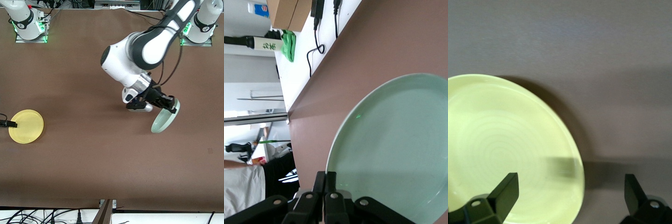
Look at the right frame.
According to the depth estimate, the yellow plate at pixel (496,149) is 18.4 centimeters from the camera.
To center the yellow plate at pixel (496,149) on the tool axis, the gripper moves 8.0 centimeters to the left and 2.0 centimeters up.
